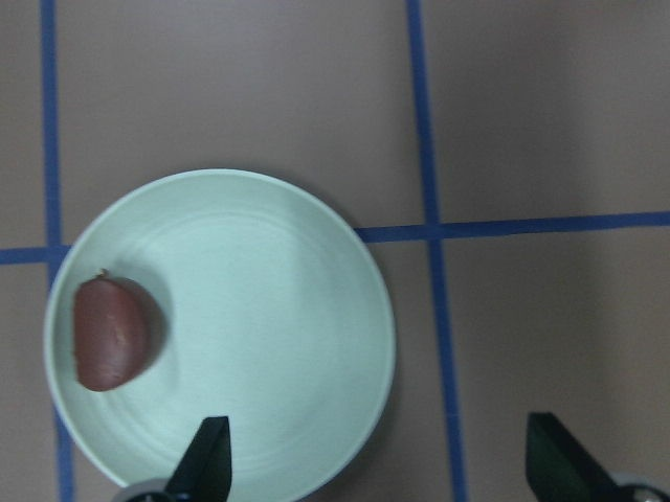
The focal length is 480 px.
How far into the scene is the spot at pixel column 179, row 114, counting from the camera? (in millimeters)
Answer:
Around 300 mm
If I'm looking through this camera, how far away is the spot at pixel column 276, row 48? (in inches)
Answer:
Around 11.9 in
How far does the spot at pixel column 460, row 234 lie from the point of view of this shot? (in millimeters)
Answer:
Around 295 mm
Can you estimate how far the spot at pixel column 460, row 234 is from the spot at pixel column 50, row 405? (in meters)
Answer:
Around 0.268 m
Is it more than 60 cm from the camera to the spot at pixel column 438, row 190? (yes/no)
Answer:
No
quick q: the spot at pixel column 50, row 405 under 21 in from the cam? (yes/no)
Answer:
Yes
